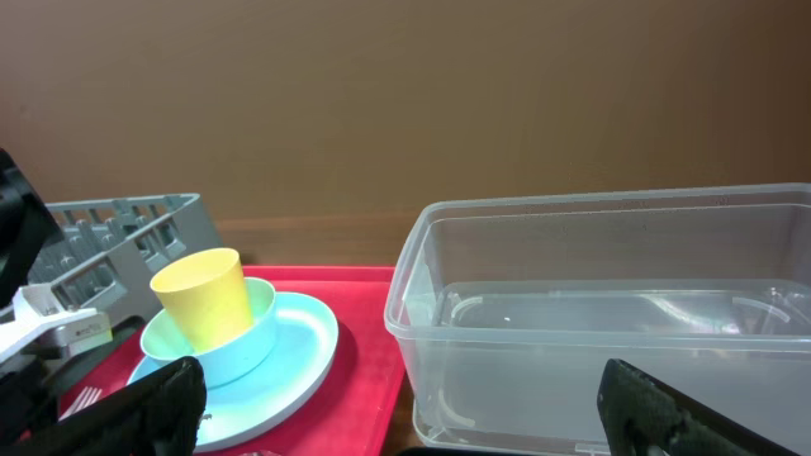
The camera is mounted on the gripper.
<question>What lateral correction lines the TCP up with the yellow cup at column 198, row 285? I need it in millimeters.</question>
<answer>Left by 167 mm</answer>
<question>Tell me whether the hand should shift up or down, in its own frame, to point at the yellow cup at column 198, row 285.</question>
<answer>Down</answer>
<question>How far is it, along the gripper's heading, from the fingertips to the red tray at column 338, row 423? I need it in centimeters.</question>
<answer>14.2 cm</answer>
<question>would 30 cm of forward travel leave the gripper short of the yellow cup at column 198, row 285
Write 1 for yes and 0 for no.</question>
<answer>0</answer>
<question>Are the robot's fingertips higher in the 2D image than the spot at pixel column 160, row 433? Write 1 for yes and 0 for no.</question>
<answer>1</answer>
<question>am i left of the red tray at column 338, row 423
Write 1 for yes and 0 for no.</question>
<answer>0</answer>
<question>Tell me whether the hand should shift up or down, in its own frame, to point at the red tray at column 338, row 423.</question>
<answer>Down</answer>
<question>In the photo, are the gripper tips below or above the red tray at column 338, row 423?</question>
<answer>Above</answer>
